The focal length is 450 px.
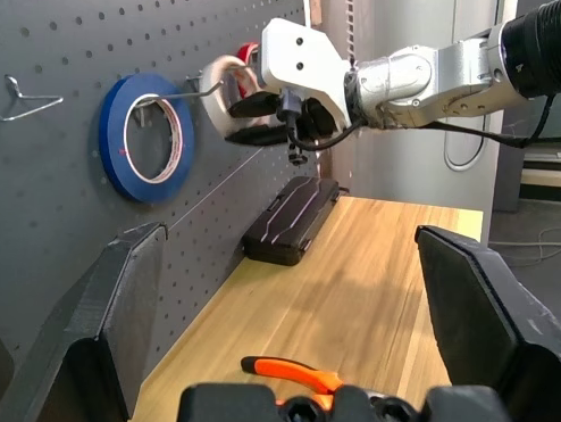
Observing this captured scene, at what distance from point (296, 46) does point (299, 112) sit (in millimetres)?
47

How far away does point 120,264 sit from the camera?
0.311 feet

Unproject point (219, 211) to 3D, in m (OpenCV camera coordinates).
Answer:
(-0.075, 0.000, 0.547)

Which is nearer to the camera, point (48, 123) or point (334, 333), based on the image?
point (48, 123)

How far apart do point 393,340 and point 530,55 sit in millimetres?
287

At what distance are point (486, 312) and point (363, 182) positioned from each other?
108.5 cm

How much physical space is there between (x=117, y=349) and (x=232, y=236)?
498 mm

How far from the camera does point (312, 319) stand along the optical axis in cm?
50.0

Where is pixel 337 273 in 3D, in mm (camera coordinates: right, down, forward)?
(71, 79, 568)

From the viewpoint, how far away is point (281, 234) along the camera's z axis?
60.0 centimetres

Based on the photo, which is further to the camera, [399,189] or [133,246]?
[399,189]

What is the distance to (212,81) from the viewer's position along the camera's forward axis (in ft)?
1.418

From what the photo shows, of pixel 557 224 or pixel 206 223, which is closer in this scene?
pixel 206 223

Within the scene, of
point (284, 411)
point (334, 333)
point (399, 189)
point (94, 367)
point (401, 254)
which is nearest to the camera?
point (284, 411)

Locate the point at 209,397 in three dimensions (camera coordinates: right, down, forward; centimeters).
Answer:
(-1.0, 2.5, 6.0)

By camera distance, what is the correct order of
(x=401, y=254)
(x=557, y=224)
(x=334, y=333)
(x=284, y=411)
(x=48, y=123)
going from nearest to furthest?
(x=284, y=411) → (x=48, y=123) → (x=334, y=333) → (x=401, y=254) → (x=557, y=224)

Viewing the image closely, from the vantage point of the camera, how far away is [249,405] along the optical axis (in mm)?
60

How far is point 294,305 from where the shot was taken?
1.716 feet

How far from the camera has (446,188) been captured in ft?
3.404

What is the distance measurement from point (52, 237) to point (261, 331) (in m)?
0.247

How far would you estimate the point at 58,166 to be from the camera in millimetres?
330

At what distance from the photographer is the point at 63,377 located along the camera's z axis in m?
0.071

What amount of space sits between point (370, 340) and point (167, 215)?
0.245 metres
